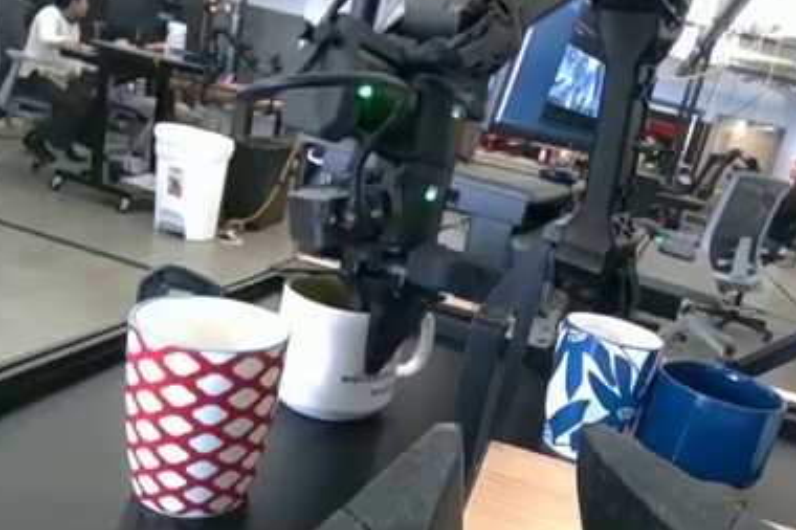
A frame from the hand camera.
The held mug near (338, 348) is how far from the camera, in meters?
0.511 meters
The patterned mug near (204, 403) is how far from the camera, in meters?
0.353 meters
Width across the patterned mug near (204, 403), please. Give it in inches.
3.1 inches
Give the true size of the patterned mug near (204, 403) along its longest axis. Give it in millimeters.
131 millimeters
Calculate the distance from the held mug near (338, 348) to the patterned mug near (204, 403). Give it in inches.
6.5 inches
